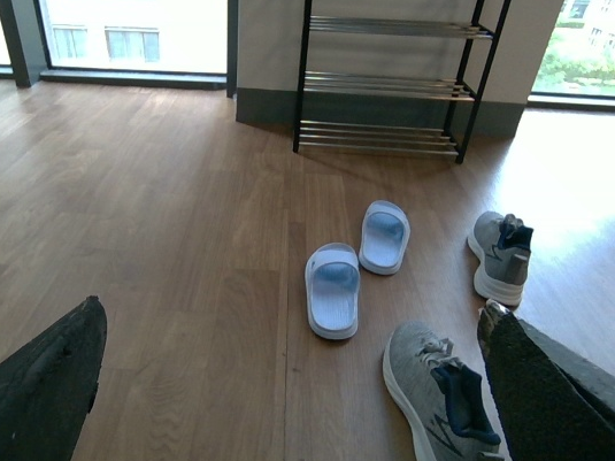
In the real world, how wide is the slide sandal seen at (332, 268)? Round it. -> 8 cm or so.
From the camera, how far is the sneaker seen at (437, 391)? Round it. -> The sneaker seen at (437, 391) sits about 56 cm away.
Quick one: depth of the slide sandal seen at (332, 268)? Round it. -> Depth: 78 cm.
